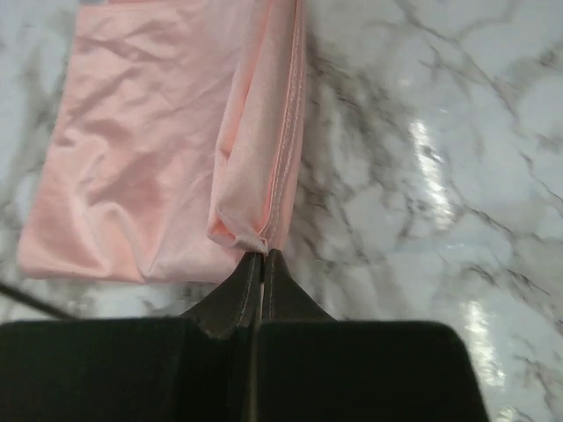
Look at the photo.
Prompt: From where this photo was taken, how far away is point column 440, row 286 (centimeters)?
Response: 20.4 cm

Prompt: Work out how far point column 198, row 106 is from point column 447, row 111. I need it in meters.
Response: 0.177 m

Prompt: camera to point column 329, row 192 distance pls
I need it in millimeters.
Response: 230 mm

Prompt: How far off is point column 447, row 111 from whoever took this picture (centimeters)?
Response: 22.9 cm

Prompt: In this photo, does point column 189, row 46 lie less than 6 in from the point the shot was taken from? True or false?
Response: False

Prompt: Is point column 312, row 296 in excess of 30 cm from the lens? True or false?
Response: False

